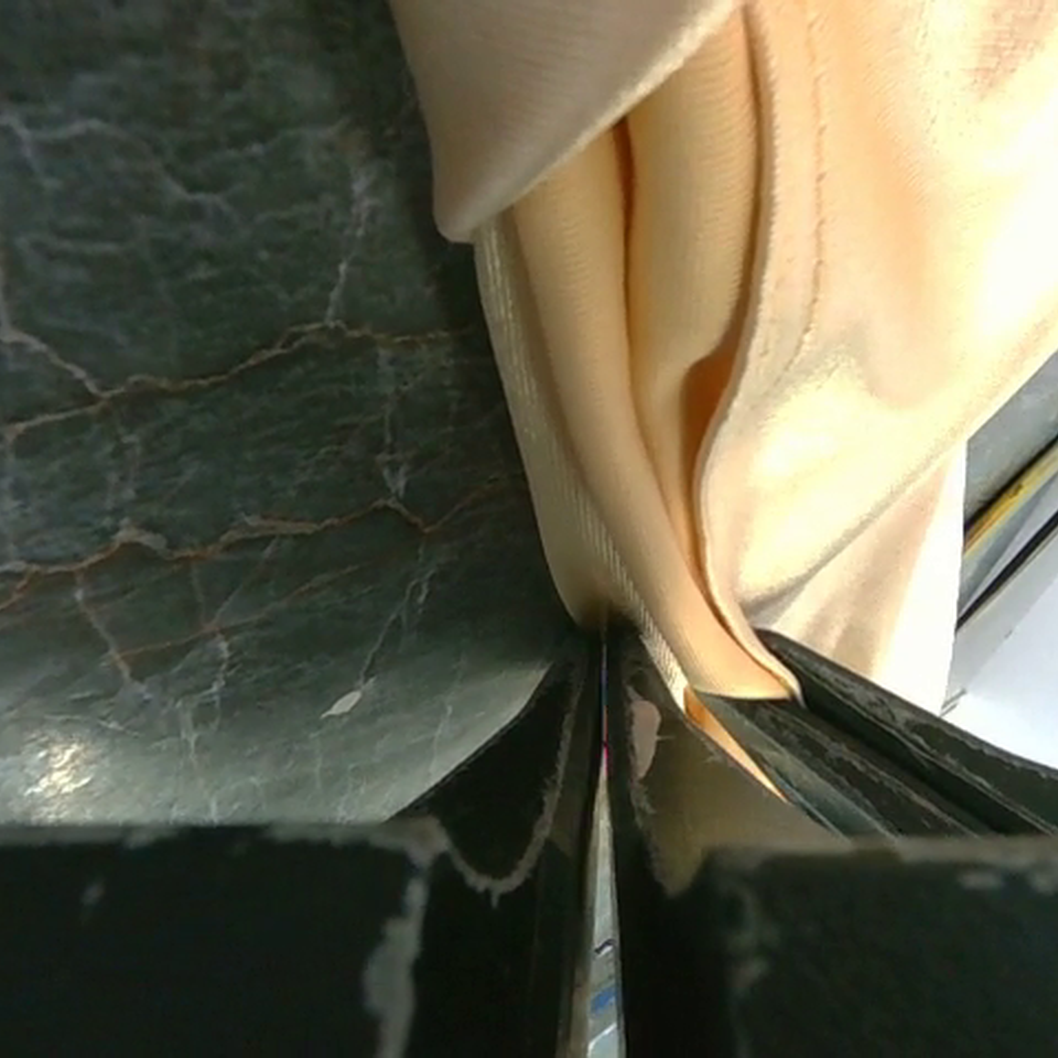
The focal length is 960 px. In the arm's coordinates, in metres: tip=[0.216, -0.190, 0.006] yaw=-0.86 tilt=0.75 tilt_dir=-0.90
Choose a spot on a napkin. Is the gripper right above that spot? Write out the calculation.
Napkin: pixel (807, 331)
Where the gripper would land: (588, 643)
Error right in the picture: about 0.023 m
Error up in the picture: about 0.058 m
Picture right, in the arm's axes = (cos(yaw), sin(yaw)) = (cos(-0.86), sin(-0.86)) = (0.652, -0.758)
Picture up, in the arm's axes = (-sin(yaw), cos(yaw)) = (0.758, 0.652)
Move = error right * picture right + error up * picture up = 0.023 * (0.652, -0.758) + 0.058 * (0.758, 0.652) = (0.059, 0.020) m
Goal = tip + move = (0.216, -0.190) + (0.059, 0.020) = (0.275, -0.170) m
Distance to move = sqrt(0.059^2 + 0.020^2) = 0.062 m
Lined up (within 0.02 m)? 0.062 >= 0.02, so no
